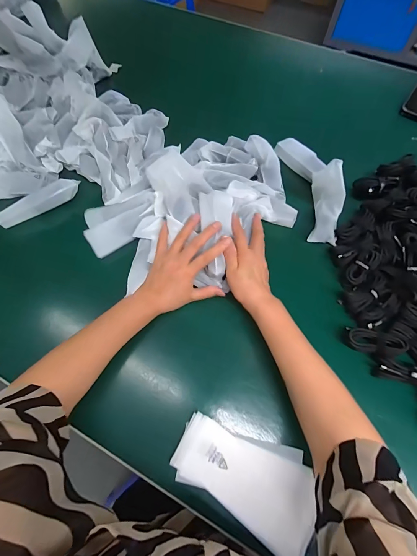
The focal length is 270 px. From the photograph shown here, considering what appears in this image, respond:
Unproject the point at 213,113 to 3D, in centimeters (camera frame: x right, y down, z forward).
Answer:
(1.0, -42.3, 69.3)

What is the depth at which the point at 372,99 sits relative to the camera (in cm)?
63.9

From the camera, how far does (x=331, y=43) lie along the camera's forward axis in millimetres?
1794

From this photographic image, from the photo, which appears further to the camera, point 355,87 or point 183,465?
point 355,87

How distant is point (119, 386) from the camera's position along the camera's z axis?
39.2cm

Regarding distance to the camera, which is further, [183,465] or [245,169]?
[245,169]

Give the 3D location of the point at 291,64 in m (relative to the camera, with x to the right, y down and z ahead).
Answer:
(0.195, -0.512, 0.651)

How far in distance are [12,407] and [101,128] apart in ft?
1.610

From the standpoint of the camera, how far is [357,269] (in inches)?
18.27

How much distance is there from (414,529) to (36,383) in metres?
0.388

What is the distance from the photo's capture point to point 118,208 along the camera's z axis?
1.594 ft

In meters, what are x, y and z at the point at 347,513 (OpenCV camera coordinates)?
(0.121, 0.206, 0.252)

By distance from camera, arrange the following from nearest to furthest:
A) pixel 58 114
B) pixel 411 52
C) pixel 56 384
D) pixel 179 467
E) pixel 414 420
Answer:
pixel 56 384 → pixel 179 467 → pixel 414 420 → pixel 58 114 → pixel 411 52

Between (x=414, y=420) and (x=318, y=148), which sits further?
(x=318, y=148)

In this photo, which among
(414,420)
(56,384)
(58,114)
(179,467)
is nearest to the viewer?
(56,384)

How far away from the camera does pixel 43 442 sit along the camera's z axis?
279 millimetres

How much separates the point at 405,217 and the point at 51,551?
0.639 metres

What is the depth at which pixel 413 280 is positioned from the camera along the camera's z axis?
0.439 meters

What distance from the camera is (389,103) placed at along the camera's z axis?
62.8 cm

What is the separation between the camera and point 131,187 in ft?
1.656

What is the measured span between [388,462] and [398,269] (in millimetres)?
294

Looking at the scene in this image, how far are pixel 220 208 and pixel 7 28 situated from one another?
557mm

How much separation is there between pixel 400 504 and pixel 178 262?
1.141 feet
